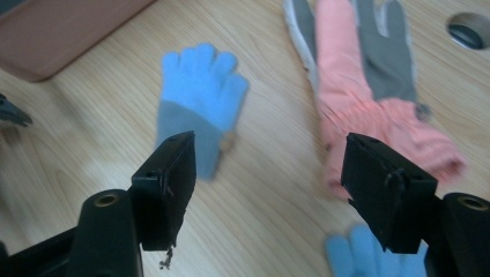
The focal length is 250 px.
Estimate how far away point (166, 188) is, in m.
0.070
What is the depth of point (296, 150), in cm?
22.1
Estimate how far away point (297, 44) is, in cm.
23.7
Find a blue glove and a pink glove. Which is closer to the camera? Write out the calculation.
Blue glove: pixel (205, 89), depth ≈ 23.4 cm
Pink glove: pixel (383, 119), depth ≈ 18.4 cm
Depths: 18.4 < 23.4
Closer: pink glove
